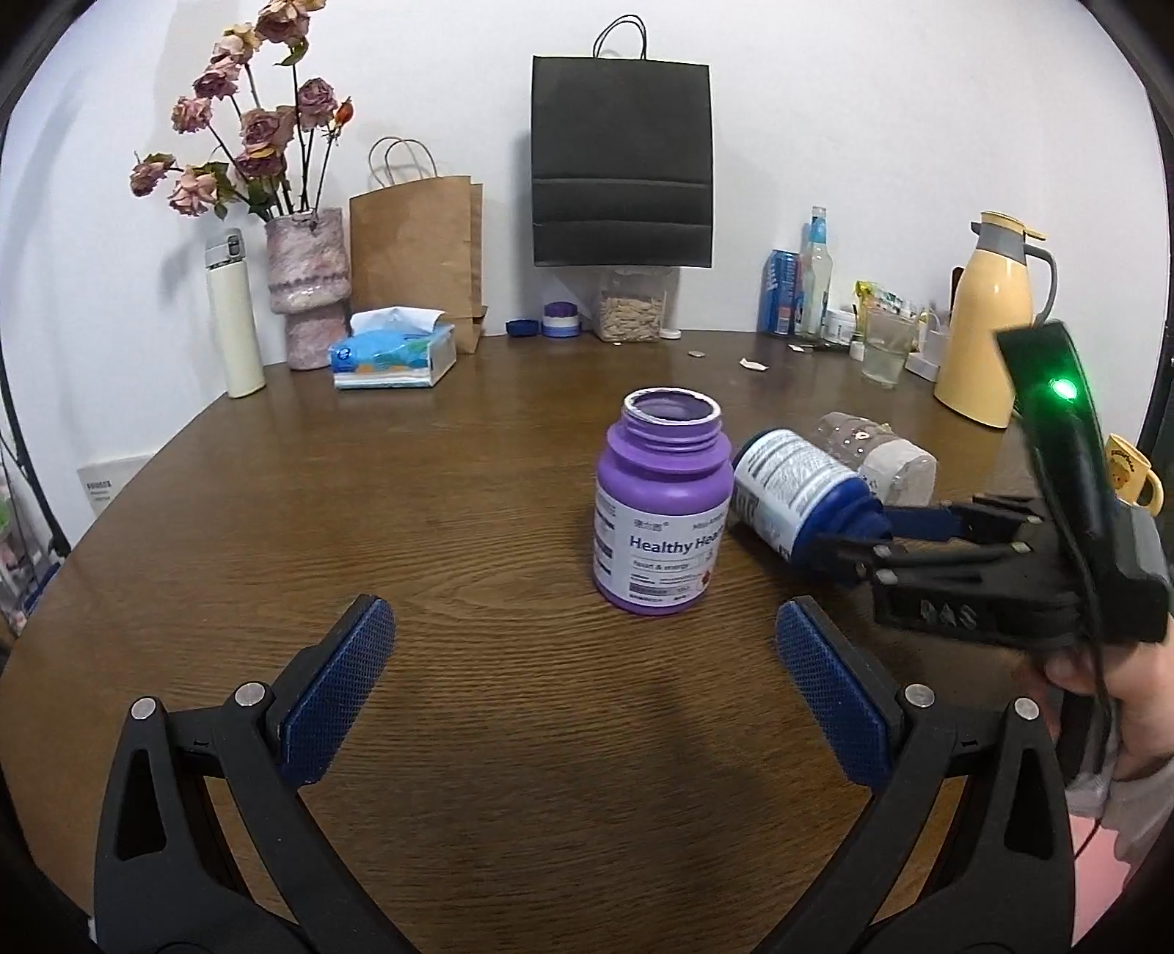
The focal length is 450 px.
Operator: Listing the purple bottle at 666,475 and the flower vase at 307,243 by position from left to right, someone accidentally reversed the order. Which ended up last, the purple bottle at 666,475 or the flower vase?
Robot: the flower vase
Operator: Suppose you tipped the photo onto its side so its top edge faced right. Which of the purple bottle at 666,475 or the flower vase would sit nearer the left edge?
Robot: the purple bottle
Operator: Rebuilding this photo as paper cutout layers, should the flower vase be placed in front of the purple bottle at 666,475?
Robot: no
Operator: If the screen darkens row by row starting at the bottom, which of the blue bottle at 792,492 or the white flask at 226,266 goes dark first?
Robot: the blue bottle
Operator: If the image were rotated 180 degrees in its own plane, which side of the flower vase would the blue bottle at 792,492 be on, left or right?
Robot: left
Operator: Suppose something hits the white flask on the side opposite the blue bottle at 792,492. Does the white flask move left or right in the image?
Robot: right
